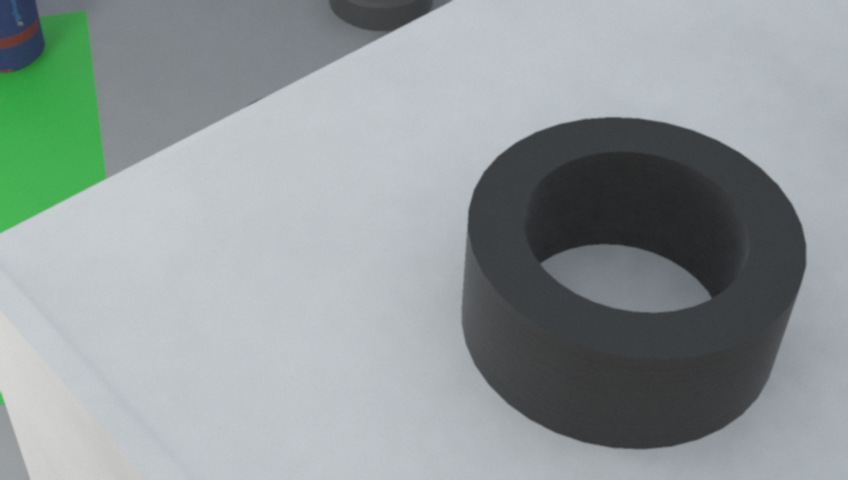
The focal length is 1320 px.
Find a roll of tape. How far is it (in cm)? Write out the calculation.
Position in the image: (607, 350)
Edge pixels: (464, 271), (797, 295)
Apparent span = √((797 − 464)² + (295 − 271)²) = 334 px
True span ≈ 10.8 cm
Distance from the camera = focal length × true span ÷ apparent span = 1320 × 10.8 ÷ 334 = 42.7 cm
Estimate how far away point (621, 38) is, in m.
0.60
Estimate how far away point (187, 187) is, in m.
0.52
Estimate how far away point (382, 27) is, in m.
1.32
